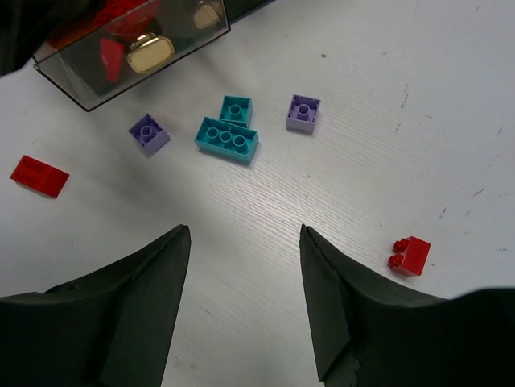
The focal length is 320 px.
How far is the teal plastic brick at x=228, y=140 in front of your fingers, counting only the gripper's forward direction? ~18.3 centimeters
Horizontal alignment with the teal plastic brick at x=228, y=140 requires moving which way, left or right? left
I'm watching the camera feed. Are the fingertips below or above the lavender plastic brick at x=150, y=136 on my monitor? below
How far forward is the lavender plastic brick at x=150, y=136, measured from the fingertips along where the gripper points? ~19.7 centimeters
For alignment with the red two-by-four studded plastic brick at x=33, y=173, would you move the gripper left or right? left
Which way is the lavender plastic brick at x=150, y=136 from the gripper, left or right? left
